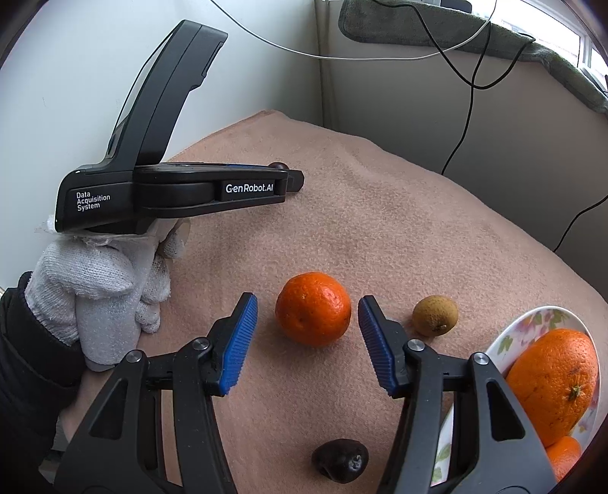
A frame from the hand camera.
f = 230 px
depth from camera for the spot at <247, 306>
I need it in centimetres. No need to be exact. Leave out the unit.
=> 11
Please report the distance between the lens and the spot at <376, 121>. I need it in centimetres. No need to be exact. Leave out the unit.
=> 35
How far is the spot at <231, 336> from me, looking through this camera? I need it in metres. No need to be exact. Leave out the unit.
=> 0.08
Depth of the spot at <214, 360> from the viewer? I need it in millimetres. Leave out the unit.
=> 70
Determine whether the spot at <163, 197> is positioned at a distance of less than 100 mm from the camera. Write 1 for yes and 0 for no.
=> 1
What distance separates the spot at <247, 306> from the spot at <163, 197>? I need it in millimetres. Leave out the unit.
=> 63
